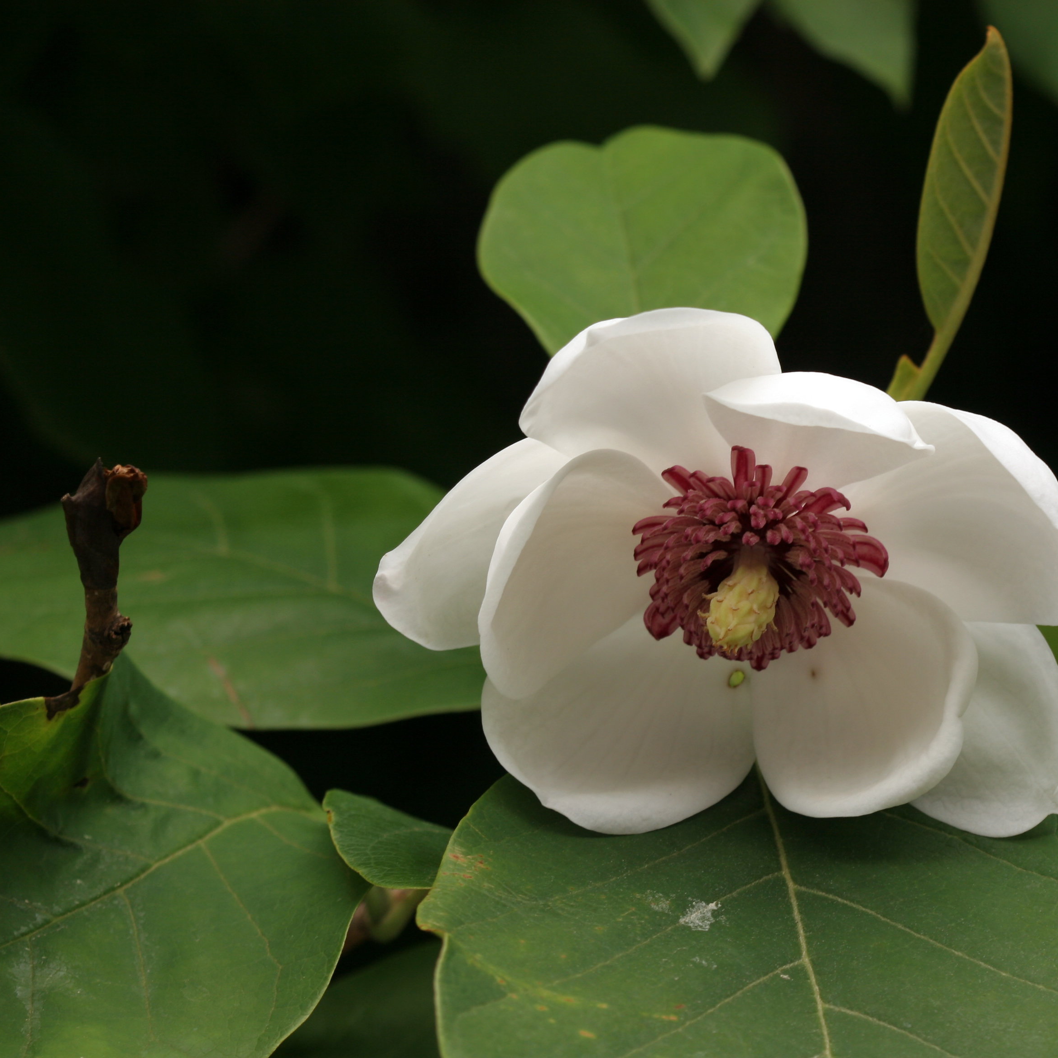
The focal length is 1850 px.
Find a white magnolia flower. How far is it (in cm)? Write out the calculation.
Position in the image: (750, 590)
Edges: (421, 524), (1050, 652)
Size in pixels = √((1050 − 421)² + (652 − 524)²) = 642 px
Real size ≈ 8.1 cm
Distance = focal length × real size / size in pixels = 1850 × 8.1 / 642 = 23.3 cm
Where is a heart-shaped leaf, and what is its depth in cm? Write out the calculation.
Position in the image: (645, 232)
Edges: (477, 245), (804, 219)
Size in pixels = √((804 − 477)² + (245 − 219)²) = 328 px
Real size ≈ 5.4 cm
Distance = focal length × real size / size in pixels = 1850 × 5.4 / 328 = 30.5 cm
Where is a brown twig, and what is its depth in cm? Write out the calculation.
Position in the image: (99, 567)
Edges: (74, 706), (118, 465)
Size in pixels = √((118 − 74)² + (706 − 465)²) = 245 px
Real size ≈ 2.7 cm
Distance = focal length × real size / size in pixels = 1850 × 2.7 / 245 = 20.4 cm
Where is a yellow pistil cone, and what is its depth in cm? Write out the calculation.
Position in the image: (742, 603)
Edges: (723, 649), (762, 557)
Size in pixels = √((762 − 723)² + (649 − 557)²) = 100 px
Real size ≈ 1.3 cm
Distance = focal length × real size / size in pixels = 1850 × 1.3 / 100 = 24.1 cm
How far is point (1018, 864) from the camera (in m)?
0.22
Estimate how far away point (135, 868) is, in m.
0.23
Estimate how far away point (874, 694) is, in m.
0.24
